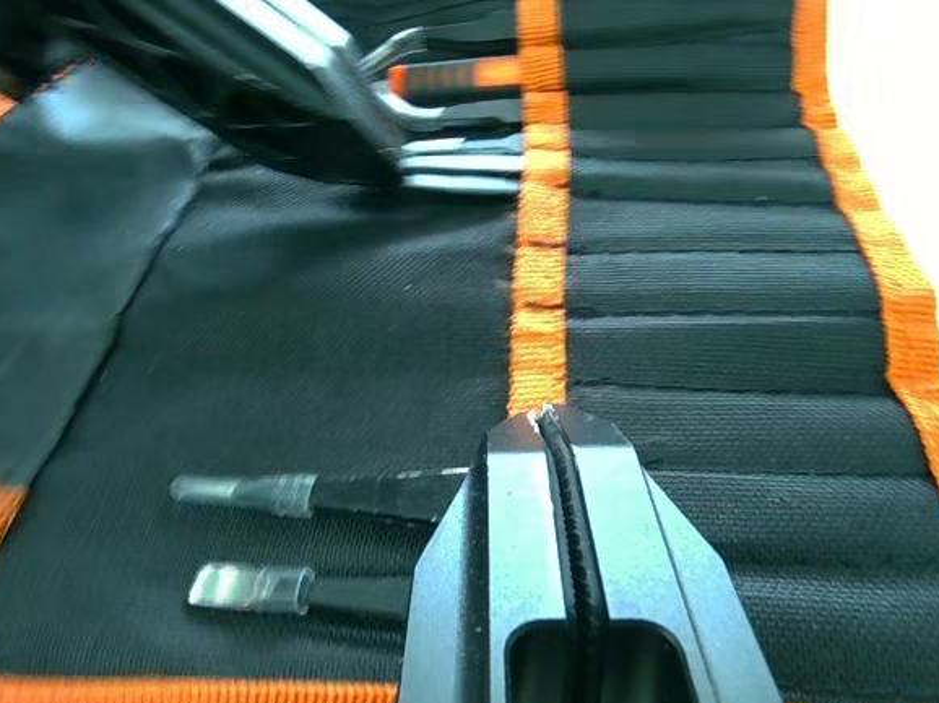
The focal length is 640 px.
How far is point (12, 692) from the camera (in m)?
0.10
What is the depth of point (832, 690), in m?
0.09
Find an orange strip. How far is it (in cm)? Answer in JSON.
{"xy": [538, 275], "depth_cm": 13.2}
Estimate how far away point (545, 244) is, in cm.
13.7
